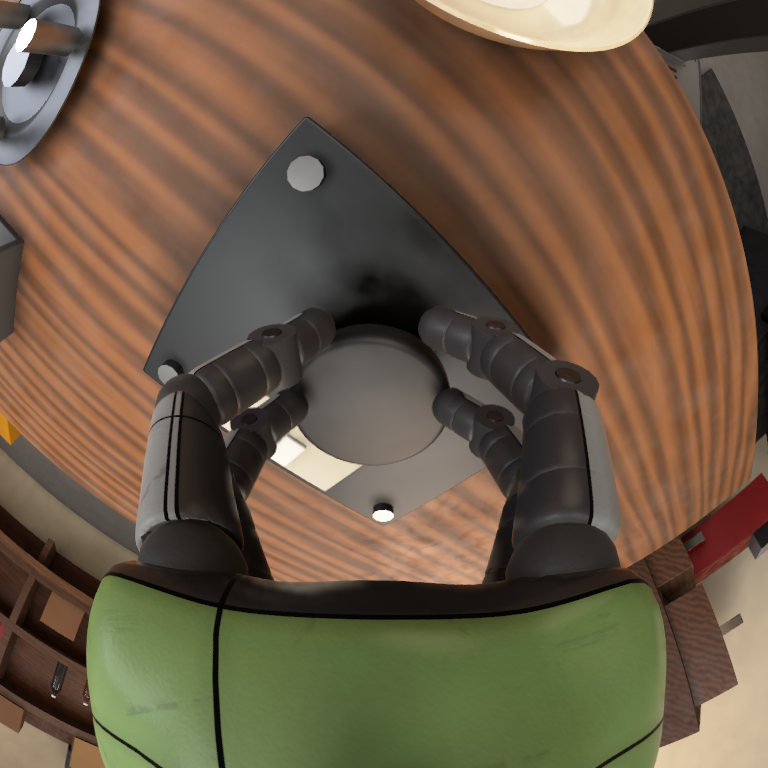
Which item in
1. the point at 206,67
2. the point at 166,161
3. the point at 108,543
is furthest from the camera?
the point at 108,543

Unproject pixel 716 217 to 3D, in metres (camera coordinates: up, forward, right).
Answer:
(0.129, 0.153, 0.257)

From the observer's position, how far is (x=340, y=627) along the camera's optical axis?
0.027 m

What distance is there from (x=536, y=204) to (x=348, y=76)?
130 millimetres

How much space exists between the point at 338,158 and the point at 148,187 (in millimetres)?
141

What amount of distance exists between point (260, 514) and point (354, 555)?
0.419ft

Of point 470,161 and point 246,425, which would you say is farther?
point 470,161

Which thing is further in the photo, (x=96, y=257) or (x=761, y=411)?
(x=761, y=411)

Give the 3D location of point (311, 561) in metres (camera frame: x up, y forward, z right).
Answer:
(-0.231, 0.399, -0.094)

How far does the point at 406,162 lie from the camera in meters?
0.162

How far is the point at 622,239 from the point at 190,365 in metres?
0.288

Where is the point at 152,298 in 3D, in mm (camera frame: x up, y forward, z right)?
(62, 204, -167)

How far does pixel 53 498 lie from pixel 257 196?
3708mm

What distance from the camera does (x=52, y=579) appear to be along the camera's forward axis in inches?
52.37

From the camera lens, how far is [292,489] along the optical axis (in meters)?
0.313

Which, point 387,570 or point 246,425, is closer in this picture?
point 246,425

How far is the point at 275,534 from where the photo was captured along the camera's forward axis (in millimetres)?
364

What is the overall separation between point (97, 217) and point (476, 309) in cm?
26.5

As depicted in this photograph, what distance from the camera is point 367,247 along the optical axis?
14.8cm

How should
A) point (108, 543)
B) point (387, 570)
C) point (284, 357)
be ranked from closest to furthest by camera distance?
point (284, 357) → point (387, 570) → point (108, 543)

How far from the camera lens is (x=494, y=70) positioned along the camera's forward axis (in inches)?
4.98

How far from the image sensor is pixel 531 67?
122 millimetres

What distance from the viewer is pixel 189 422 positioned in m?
0.064
